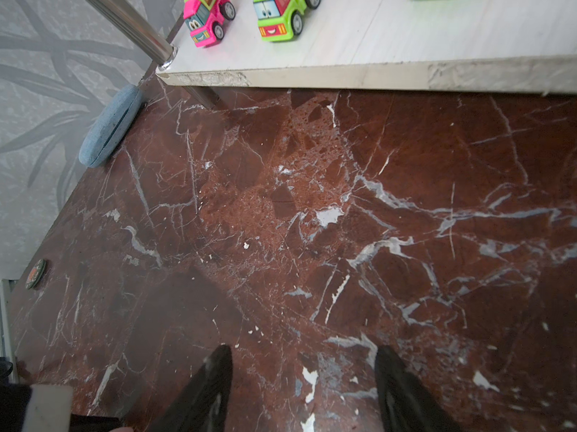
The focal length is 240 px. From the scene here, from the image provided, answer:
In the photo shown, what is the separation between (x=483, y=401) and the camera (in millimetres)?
106

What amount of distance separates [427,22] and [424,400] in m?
0.147

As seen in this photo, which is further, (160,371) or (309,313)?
(160,371)

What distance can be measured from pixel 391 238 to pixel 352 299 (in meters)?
0.044

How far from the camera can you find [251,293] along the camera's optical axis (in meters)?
0.194

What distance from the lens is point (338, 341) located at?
0.486 feet

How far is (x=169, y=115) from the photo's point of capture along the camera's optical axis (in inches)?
15.60

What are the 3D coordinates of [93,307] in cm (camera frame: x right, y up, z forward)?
(-23.8, -10.5, 30.9)

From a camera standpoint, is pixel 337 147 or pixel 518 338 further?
pixel 337 147

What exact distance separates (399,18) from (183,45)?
0.245 m

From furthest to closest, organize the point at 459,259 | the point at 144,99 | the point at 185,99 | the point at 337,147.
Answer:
the point at 144,99
the point at 185,99
the point at 337,147
the point at 459,259

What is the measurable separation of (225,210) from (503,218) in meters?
0.215

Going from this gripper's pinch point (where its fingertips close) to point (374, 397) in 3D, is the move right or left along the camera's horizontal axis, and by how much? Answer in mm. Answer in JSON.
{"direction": "right", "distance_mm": 43}

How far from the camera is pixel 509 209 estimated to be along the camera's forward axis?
126 millimetres

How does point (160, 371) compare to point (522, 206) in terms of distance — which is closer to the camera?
point (522, 206)

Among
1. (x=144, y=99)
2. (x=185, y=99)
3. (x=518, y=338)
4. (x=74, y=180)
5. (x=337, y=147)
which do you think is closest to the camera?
(x=518, y=338)

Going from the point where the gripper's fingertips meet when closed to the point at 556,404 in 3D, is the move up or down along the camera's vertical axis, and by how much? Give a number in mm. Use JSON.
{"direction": "down", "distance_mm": 22}

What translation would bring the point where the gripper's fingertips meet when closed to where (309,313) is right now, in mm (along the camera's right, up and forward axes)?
(11, -10, 70)

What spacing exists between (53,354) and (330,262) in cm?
38.4

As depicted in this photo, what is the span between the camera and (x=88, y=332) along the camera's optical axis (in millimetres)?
296

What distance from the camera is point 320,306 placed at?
6.36 inches

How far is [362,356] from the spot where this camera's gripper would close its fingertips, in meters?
0.065

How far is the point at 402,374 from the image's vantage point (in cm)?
7.3

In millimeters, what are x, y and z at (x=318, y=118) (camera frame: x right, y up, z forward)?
(28, 84, 224)

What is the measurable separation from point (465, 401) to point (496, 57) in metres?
0.141

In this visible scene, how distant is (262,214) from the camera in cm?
21.8

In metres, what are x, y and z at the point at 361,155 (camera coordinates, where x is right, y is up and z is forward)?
(0.057, 0.044, 0.186)
